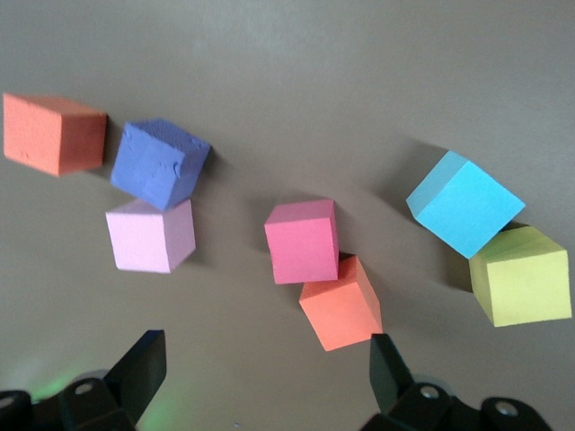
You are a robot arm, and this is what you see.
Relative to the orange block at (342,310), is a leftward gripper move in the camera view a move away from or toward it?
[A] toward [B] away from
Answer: B
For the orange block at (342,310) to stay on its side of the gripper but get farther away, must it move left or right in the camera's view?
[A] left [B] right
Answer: B
